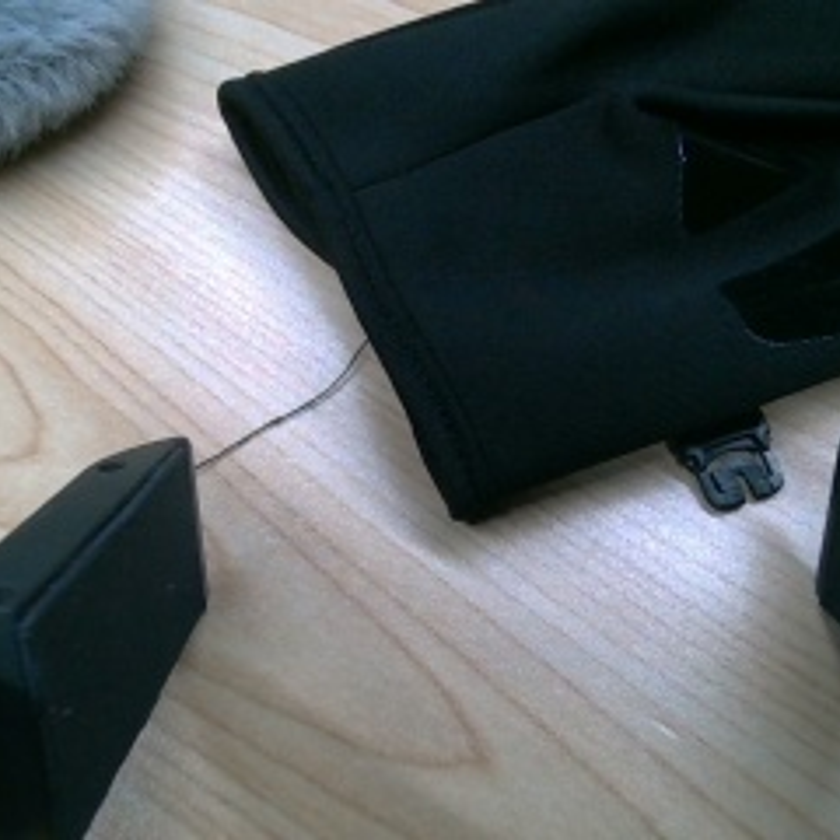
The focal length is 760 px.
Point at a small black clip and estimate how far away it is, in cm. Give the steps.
Pixel: (729, 463)
Opposite edges: (698, 477), (771, 451)
Span in pixels = √((771 − 698)² + (477 − 451)²) = 77 px
Real span ≈ 1.1 cm
Distance from the camera = focal length × real span ÷ span in pixels = 760 × 1.1 ÷ 77 = 10.9 cm
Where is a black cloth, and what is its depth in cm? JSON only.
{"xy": [652, 204], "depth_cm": 11.6}
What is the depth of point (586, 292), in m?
0.108
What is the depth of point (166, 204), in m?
0.133
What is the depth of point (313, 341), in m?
0.119
